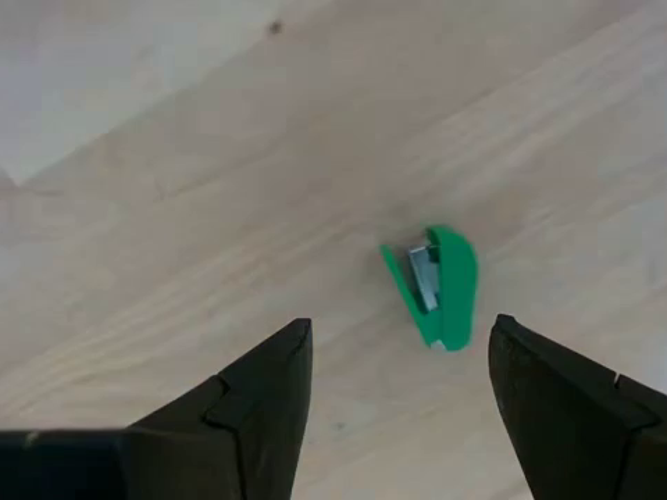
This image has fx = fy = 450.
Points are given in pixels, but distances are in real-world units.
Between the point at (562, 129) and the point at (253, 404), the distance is 13.5 centimeters.
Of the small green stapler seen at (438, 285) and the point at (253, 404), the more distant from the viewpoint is the small green stapler seen at (438, 285).
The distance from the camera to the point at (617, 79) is 14.4 centimeters.
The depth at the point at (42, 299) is 15.1 centimeters.
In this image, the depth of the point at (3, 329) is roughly 15.3 centimeters.
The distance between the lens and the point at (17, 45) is 13.4 centimeters.
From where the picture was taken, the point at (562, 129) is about 14.6 centimeters away.
